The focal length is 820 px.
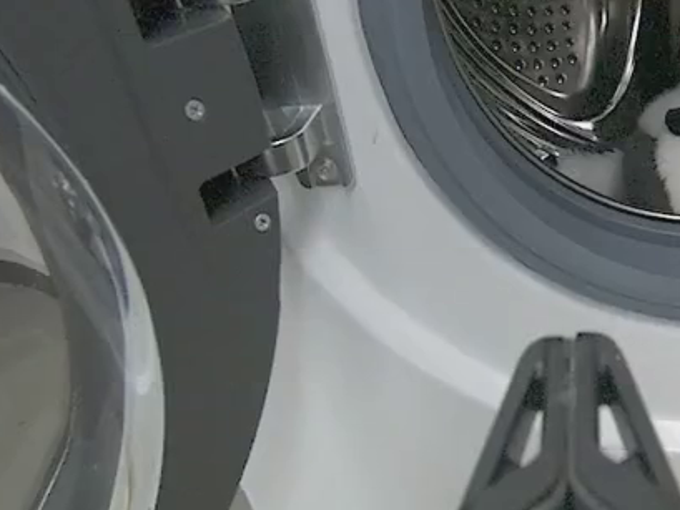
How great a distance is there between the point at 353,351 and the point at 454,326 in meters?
0.056

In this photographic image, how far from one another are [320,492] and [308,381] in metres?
0.097

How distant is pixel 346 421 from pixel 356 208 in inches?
5.25

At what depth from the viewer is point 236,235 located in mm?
363

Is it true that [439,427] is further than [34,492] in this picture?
Yes

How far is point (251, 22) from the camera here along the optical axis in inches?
14.82

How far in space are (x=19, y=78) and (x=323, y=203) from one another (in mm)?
170

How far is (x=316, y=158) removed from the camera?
0.411 meters

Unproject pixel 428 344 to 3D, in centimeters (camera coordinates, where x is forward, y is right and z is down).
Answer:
(45.2, 4.7, 5.0)

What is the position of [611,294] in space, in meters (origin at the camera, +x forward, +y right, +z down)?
(0.409, 0.139, 0.021)

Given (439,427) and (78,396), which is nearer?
(78,396)

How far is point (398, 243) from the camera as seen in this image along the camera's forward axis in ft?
1.414

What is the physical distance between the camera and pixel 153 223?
333mm

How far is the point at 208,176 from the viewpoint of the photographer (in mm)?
346

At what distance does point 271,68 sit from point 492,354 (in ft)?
0.623

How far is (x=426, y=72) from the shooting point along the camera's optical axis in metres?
0.374

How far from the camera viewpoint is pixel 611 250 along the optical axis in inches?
16.43

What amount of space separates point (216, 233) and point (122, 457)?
0.108m

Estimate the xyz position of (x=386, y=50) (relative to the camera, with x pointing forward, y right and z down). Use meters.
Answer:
(0.374, 0.021, -0.091)

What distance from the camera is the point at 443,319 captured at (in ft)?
1.473
